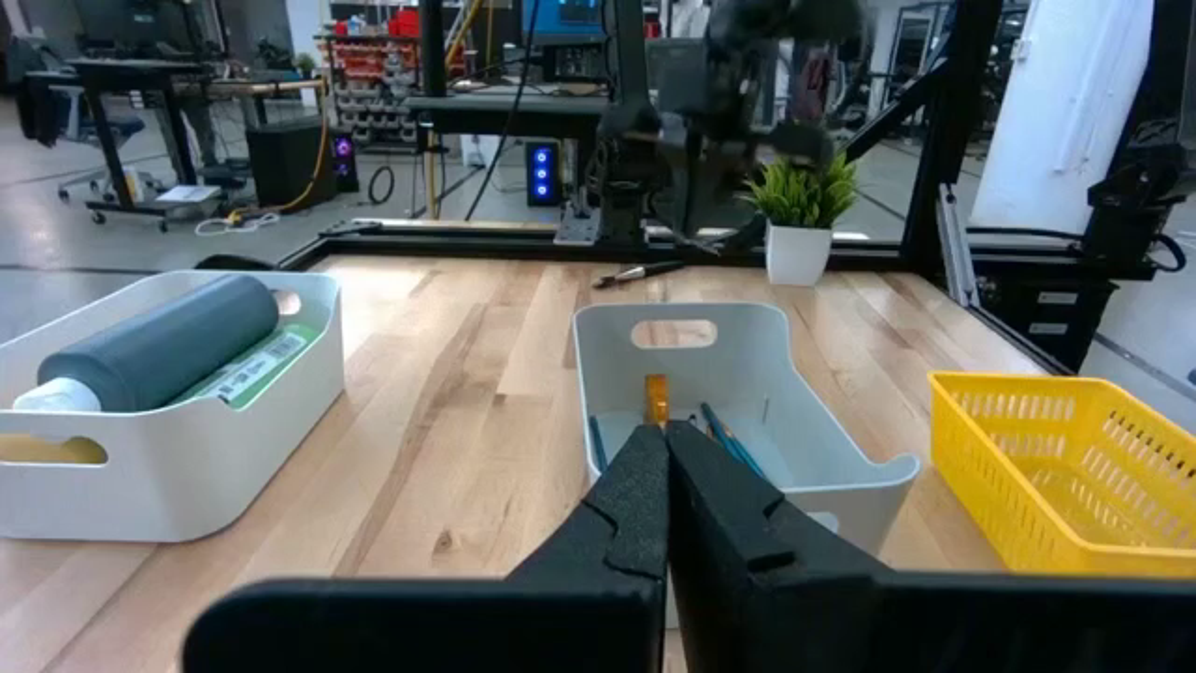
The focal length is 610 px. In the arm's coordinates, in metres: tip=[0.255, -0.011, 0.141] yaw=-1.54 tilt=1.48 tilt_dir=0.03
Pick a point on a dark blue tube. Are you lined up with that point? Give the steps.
Dark blue tube: pixel (178, 337)
Where the gripper would land if lowered vertically: below the picture
Gap right in the picture ~ -0.247 m
Gap up in the picture ~ 0.211 m
Picture right, in the arm's axes = (cos(yaw), sin(yaw)) = (cos(-1.54), sin(-1.54)) = (0.031, -1.000)
Picture up, in the arm's axes = (-sin(yaw), cos(yaw)) = (1.000, 0.031)
Move = gap right * picture right + gap up * picture up = -0.247 * (0.031, -1.000) + 0.211 * (1.000, 0.031) = (0.203, 0.254) m
Goal = tip + move = (0.255, -0.011) + (0.203, 0.254) = (0.458, 0.243) m
Distance to move = sqrt(0.203**2 + 0.254**2) = 0.325 m
Lined up (within 0.02 m)? 0.325 >= 0.02, so no
